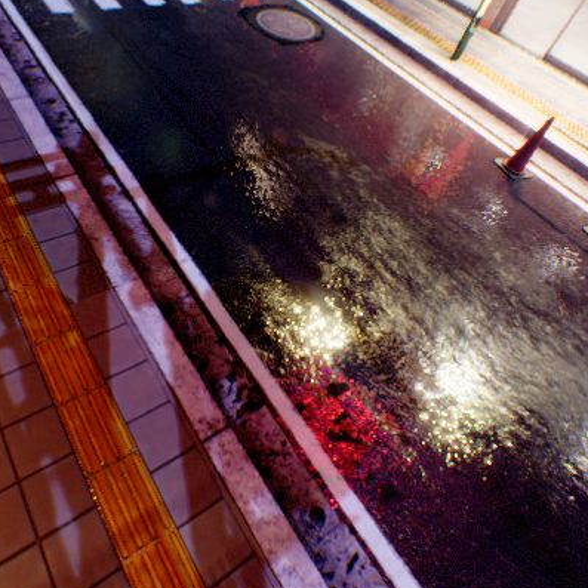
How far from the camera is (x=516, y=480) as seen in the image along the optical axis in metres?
4.03

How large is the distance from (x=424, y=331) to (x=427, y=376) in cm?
47

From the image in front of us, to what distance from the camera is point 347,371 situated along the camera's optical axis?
13.6 ft

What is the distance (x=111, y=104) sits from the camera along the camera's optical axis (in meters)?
5.29

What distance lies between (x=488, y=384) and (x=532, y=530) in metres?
1.09

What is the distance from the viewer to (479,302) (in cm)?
503

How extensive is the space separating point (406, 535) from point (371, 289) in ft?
6.67

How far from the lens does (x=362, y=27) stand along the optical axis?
8.39 meters

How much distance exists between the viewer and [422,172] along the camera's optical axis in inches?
241

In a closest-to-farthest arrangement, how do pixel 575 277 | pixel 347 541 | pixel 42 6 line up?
pixel 347 541 → pixel 575 277 → pixel 42 6

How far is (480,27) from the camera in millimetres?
9088

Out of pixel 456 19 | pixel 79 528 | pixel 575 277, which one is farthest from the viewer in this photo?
pixel 456 19

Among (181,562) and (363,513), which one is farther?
(363,513)

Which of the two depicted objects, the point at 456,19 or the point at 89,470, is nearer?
the point at 89,470

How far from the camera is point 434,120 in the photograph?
7000mm

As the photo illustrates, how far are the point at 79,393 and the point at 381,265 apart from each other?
309cm

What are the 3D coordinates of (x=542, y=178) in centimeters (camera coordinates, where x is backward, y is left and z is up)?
(-677, -334, 163)

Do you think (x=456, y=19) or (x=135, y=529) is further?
(x=456, y=19)

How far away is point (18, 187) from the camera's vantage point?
13.0ft

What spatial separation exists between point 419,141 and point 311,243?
9.16ft

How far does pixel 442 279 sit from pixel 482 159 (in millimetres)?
2571

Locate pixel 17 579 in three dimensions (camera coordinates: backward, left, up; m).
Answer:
(-2.56, 1.47, -1.49)

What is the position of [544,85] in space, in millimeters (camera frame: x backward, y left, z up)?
(-8220, -4207, 3603)
